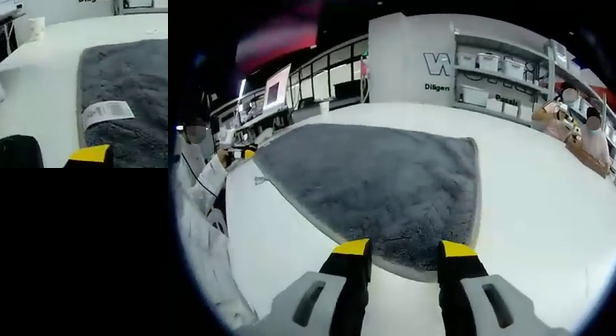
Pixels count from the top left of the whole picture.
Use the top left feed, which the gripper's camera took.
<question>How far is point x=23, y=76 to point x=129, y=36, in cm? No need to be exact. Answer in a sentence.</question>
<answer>The segment joining point x=23, y=76 and point x=129, y=36 has a length of 31 centimetres.</answer>
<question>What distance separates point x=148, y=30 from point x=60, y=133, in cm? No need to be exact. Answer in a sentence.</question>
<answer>The real-world distance between point x=148, y=30 and point x=60, y=133 is approximately 47 centimetres.</answer>
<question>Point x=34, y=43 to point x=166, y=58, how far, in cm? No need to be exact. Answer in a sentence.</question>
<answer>A straight line from point x=34, y=43 to point x=166, y=58 would be 47 centimetres long.</answer>
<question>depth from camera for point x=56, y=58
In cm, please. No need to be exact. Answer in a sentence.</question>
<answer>Seen from the camera, point x=56, y=58 lies at a depth of 37 centimetres.</answer>
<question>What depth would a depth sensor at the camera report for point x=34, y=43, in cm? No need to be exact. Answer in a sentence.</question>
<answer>The photo places point x=34, y=43 at a depth of 58 centimetres.</answer>
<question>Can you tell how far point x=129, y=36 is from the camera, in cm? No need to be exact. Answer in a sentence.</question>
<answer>Point x=129, y=36 is at a depth of 45 centimetres.</answer>
